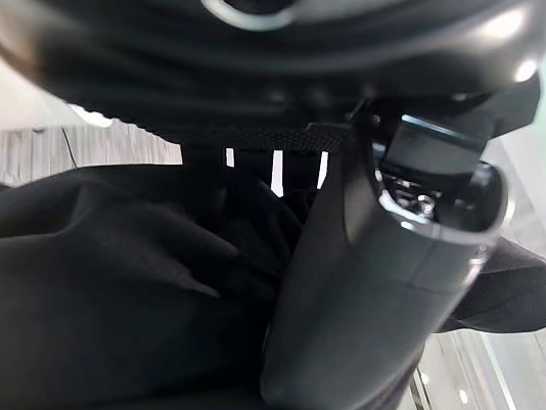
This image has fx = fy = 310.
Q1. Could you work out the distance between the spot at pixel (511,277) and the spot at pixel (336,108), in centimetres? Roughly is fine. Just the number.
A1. 9

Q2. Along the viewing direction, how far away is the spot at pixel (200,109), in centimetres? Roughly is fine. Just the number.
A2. 6

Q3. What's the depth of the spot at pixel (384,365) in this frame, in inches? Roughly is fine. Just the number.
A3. 3

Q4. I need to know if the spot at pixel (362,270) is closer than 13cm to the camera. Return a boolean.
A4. True

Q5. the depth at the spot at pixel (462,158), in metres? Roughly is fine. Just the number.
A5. 0.06

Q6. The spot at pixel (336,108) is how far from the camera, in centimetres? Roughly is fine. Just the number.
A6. 6

